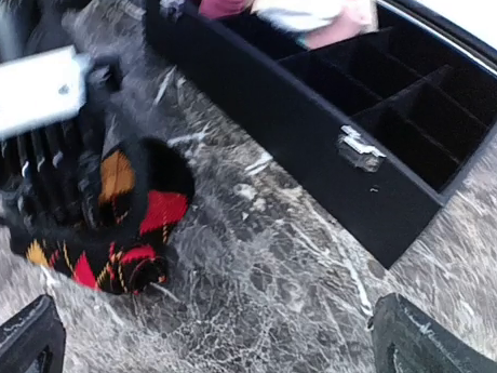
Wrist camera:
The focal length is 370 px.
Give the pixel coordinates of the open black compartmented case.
(314,144)

